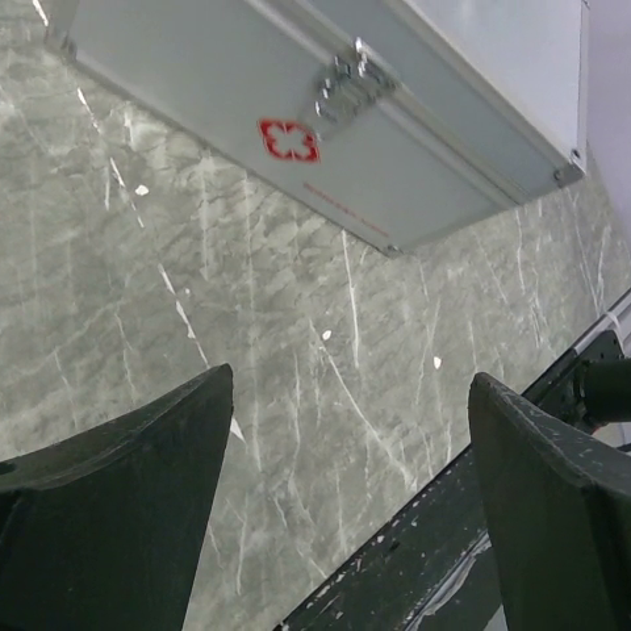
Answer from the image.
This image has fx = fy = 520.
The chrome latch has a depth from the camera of 9.5 inches.
